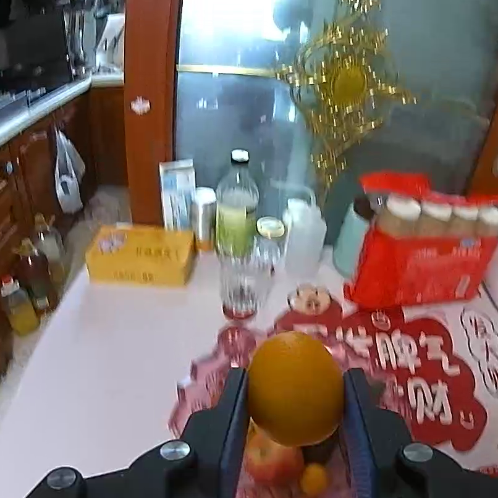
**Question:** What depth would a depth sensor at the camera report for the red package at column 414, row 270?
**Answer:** 0.607 metres

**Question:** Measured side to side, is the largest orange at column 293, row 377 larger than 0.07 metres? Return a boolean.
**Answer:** False

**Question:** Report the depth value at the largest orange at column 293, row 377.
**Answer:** 0.111 metres

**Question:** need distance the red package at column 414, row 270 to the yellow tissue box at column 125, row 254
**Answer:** 0.483 metres

